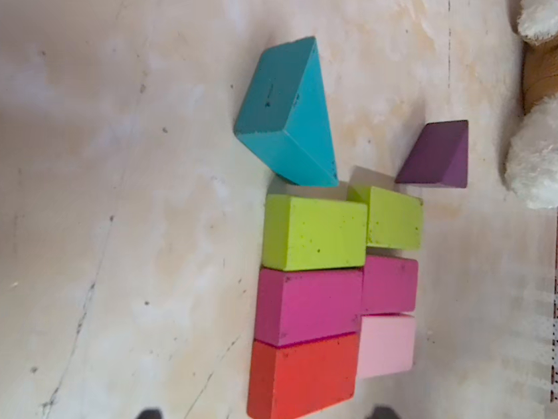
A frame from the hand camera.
Am I right that the red block at pixel (303,380) is wider than 7 centimeters? True or false?
false

Which object has the greater depth, the purple triangle at pixel (436,163) or the red block at pixel (303,380)?
purple triangle

